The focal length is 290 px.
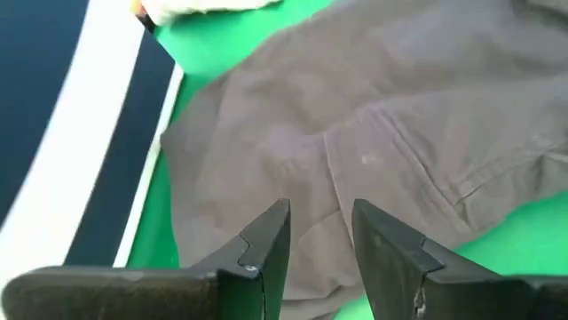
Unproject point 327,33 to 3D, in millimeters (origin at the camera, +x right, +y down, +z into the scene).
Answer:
(44, -137, 303)

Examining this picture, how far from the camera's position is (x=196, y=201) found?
316 millimetres

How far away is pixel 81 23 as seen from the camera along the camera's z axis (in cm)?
27.4

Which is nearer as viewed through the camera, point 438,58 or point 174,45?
point 438,58

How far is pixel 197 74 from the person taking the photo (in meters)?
0.42

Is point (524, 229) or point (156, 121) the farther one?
point (156, 121)

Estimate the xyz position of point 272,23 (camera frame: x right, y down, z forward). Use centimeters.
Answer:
(-1.9, -17.9, 36.8)

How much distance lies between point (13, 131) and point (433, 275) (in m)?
0.30

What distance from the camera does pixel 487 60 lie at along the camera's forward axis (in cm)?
22.3

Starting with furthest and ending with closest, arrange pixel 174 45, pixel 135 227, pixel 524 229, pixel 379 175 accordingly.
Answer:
pixel 174 45
pixel 135 227
pixel 379 175
pixel 524 229

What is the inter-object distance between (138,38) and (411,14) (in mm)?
304

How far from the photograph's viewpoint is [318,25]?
1.017 feet

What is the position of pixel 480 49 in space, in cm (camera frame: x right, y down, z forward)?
(15.5, -9.1, 22.7)

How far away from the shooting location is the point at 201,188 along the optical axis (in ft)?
1.03

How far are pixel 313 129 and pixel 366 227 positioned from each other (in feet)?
0.65

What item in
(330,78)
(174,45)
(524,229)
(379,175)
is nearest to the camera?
(524,229)

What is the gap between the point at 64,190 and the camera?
0.27 meters

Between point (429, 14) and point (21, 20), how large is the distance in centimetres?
34.2

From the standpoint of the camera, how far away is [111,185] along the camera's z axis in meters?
0.32

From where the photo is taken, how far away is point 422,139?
0.22m

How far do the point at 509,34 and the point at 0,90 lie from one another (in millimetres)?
388

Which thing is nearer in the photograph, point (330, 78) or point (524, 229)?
point (524, 229)

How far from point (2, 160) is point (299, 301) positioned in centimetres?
25.7
